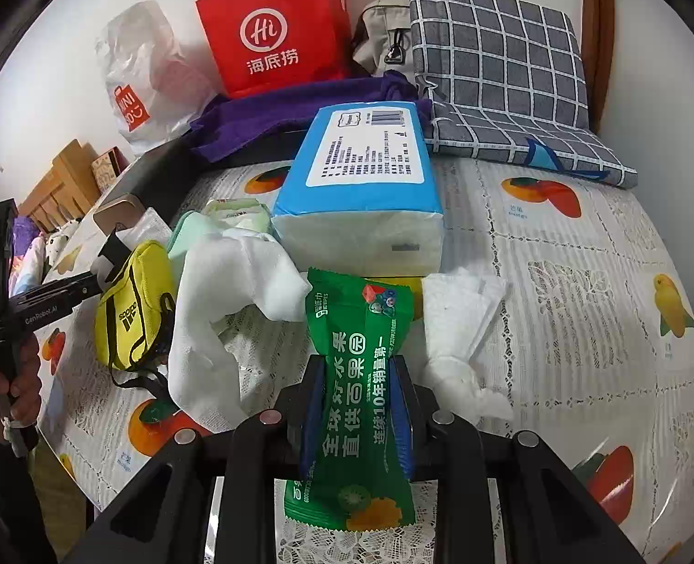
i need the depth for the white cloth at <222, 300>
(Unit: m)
Its depth is about 0.122 meters.
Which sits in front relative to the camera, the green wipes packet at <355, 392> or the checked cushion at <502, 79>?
Should be the green wipes packet.
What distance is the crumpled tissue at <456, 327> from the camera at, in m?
I'd say 0.147 meters.
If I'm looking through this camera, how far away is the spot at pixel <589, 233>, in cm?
Close to 17.1 centimeters.
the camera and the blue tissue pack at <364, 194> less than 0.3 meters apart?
yes
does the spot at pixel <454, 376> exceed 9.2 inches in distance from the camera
no
